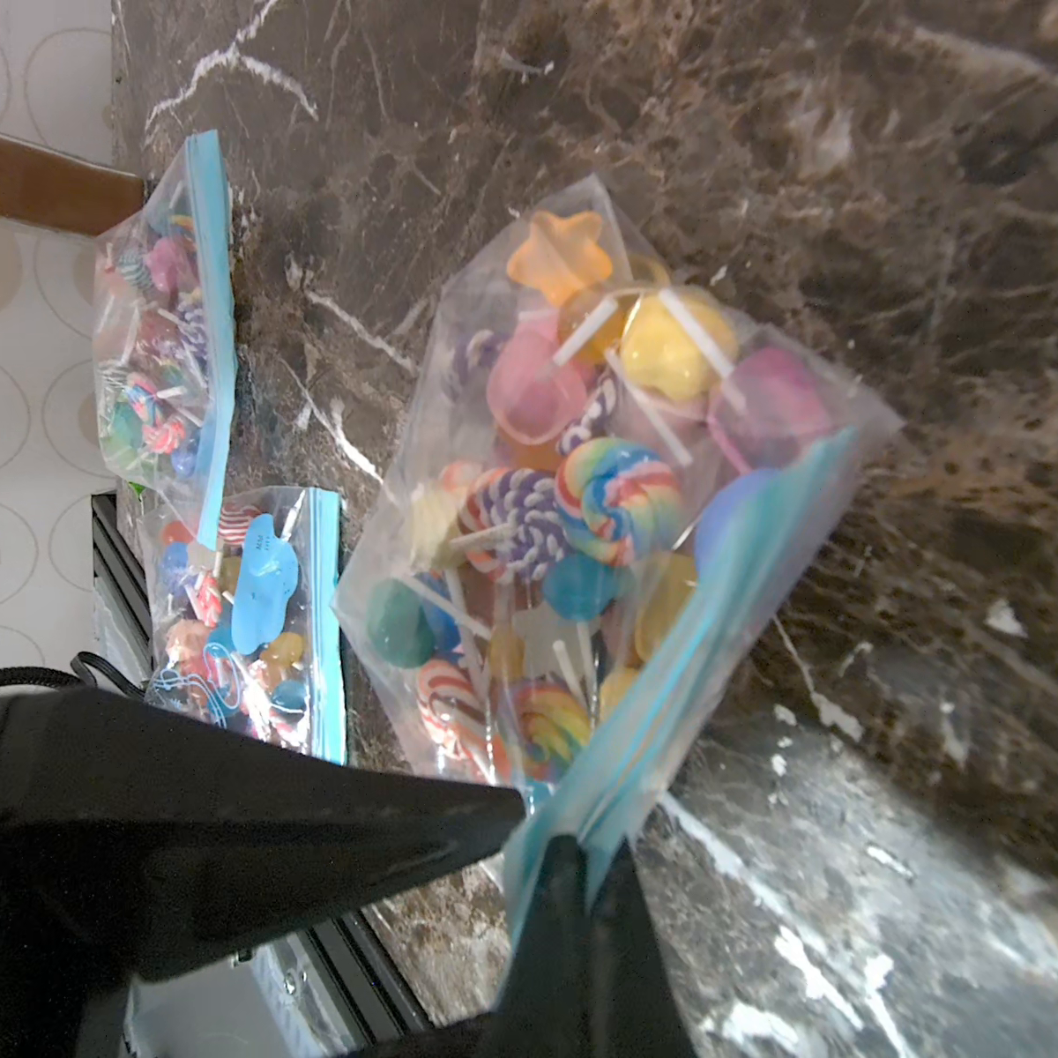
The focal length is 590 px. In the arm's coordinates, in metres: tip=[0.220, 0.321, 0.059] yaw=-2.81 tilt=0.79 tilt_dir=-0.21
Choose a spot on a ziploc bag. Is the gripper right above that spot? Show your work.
Ziploc bag: pixel (163, 343)
Spot straight below the gripper: (734, 755)
Error right in the picture ~ -0.282 m
Error up in the picture ~ 0.114 m
Picture right, in the arm's axes = (cos(yaw), sin(yaw)) = (cos(-2.81), sin(-2.81)) = (-0.946, -0.326)
Picture up, in the arm's axes = (-sin(yaw), cos(yaw)) = (0.326, -0.946)
Move = error right * picture right + error up * picture up = -0.282 * (-0.946, -0.326) + 0.114 * (0.326, -0.946) = (0.304, -0.016) m
New position = tip + move = (0.220, 0.321) + (0.304, -0.016) = (0.524, 0.305) m
Length of the move = sqrt(0.304**2 + (-0.016)**2) = 0.304 m
Lined up (within 0.02 m)? 0.304 >= 0.02, so no
